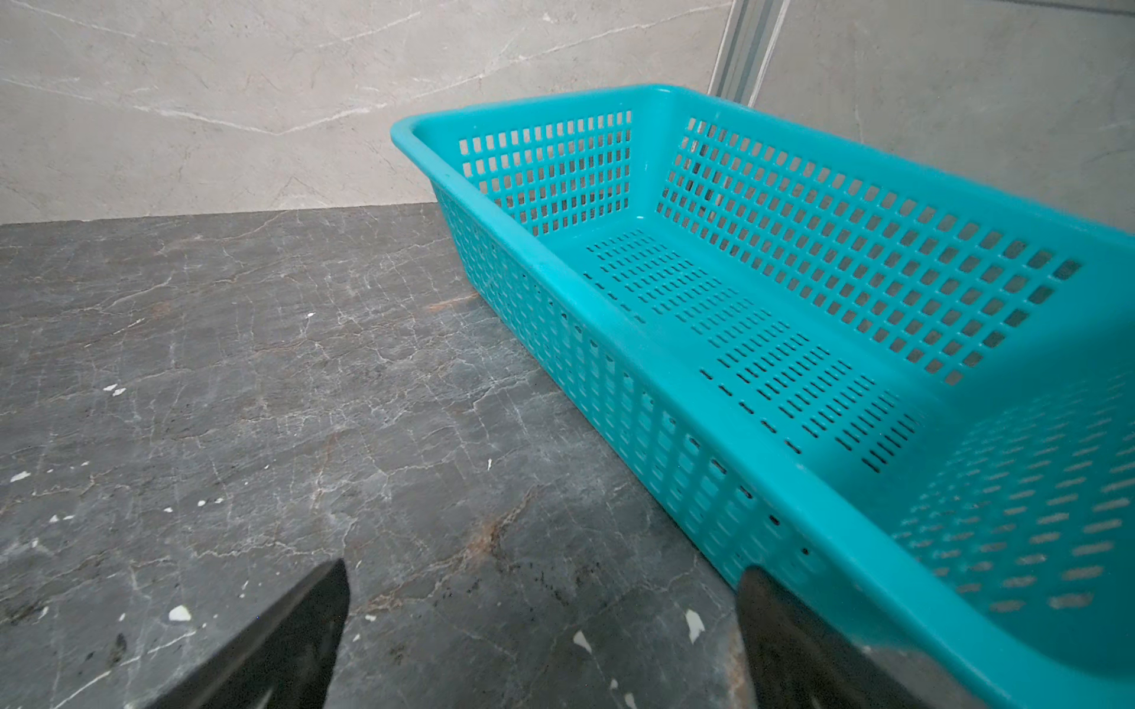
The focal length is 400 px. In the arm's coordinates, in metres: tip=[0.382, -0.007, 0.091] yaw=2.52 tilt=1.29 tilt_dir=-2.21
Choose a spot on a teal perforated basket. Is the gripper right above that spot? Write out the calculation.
Teal perforated basket: at (553, 288)
Spot straight below the gripper: (531, 667)
Offset right in the image ≈ 0.003 m
Offset up in the image ≈ 0.082 m
Image right, in the arm's axes = (cos(yaw), sin(yaw)) = (cos(2.52), sin(2.52)) = (-0.813, 0.582)
Image up, in the arm's axes = (-sin(yaw), cos(yaw)) = (-0.582, -0.813)
Move = offset right · image right + offset up · image up = 0.003 · (-0.813, 0.582) + 0.082 · (-0.582, -0.813) = (-0.050, -0.065) m
New position = tip + move = (0.382, -0.007) + (-0.050, -0.065) = (0.332, -0.072) m
Length of the move = √((-0.050)² + (-0.065)²) = 0.082 m
Lined up (within 0.02 m)? 0.082 ≥ 0.02, so no
